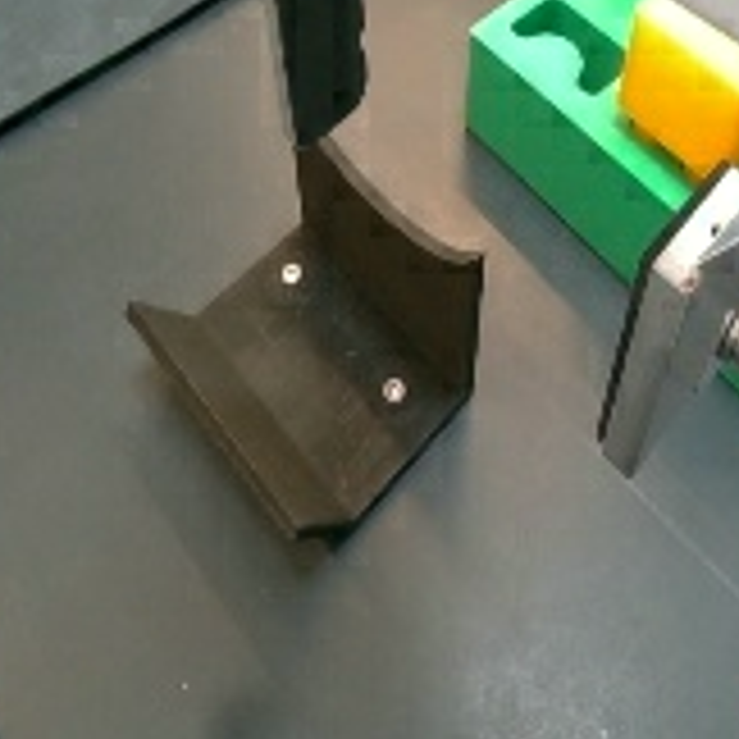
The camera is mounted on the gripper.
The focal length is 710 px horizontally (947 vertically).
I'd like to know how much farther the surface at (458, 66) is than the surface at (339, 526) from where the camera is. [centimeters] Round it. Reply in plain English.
Compared with the surface at (339, 526), the surface at (458, 66) is farther from the lens by 15cm.
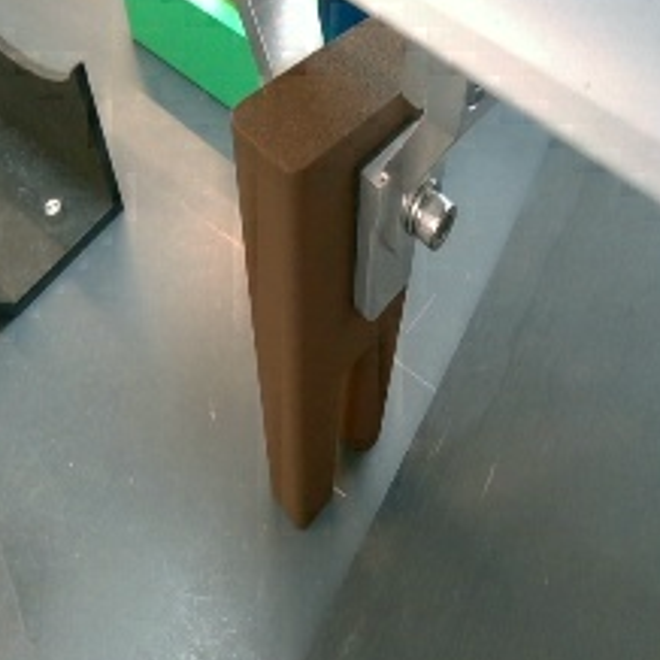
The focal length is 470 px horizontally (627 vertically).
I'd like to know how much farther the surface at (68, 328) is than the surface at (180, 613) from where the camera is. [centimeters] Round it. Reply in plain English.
Compared with the surface at (180, 613), the surface at (68, 328) is farther from the lens by 6cm.
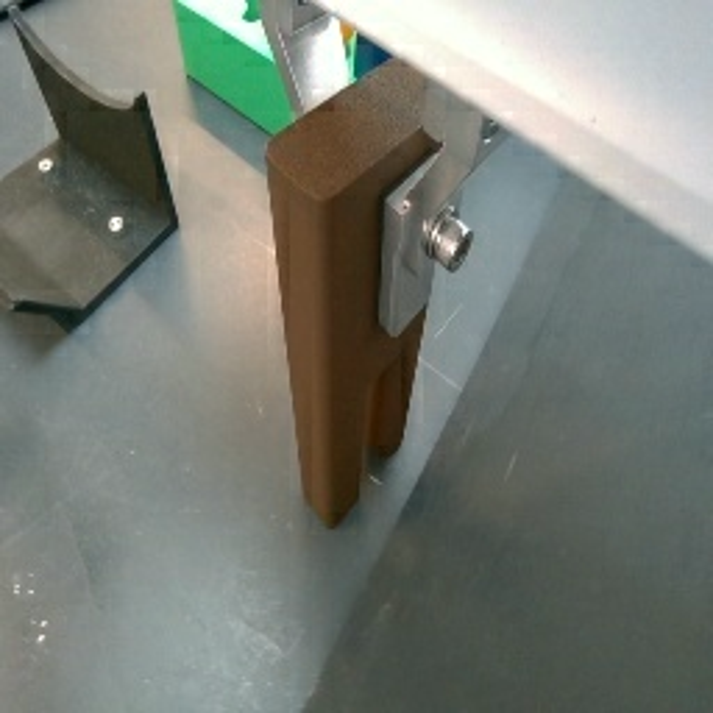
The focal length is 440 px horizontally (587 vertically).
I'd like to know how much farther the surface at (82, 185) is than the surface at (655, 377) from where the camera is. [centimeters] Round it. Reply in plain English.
Compared with the surface at (655, 377), the surface at (82, 185) is farther from the lens by 14cm.
